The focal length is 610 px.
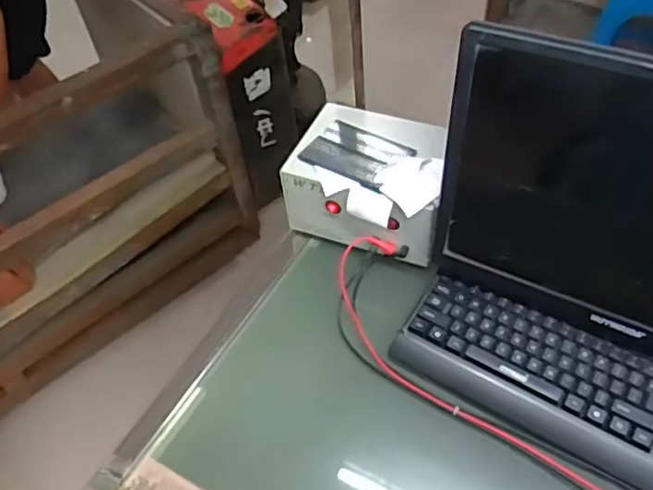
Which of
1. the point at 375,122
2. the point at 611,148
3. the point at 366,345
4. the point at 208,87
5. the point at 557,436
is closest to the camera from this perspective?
the point at 557,436

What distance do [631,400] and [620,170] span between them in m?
0.659

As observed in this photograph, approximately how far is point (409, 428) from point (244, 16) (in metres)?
1.047

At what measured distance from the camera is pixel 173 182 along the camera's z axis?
1442mm

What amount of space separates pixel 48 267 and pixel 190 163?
1.288 ft

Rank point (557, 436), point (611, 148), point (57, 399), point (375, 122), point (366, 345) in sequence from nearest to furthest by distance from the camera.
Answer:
point (557, 436)
point (366, 345)
point (375, 122)
point (611, 148)
point (57, 399)

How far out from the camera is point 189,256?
1.640 metres

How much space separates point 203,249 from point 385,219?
1.028 metres

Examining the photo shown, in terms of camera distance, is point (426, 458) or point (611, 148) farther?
point (611, 148)

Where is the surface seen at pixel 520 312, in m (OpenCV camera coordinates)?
(0.231, 0.080, 0.710)

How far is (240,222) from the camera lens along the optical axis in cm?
171.4

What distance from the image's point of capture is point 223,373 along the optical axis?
2.437 ft

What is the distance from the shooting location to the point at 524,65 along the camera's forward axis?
137.2 centimetres

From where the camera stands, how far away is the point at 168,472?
2.184 feet

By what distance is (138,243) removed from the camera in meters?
1.469

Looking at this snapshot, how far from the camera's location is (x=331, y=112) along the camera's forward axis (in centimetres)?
83.9

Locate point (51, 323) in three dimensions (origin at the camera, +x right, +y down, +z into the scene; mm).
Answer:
(-625, 179, 1412)

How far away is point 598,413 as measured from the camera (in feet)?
2.066

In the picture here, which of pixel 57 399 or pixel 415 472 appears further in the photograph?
pixel 57 399

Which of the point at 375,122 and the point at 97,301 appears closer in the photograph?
the point at 375,122

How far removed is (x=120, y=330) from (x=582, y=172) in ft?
3.763

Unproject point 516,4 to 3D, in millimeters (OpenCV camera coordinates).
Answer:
(742, -934, 2339)

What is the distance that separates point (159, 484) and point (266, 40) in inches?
40.39
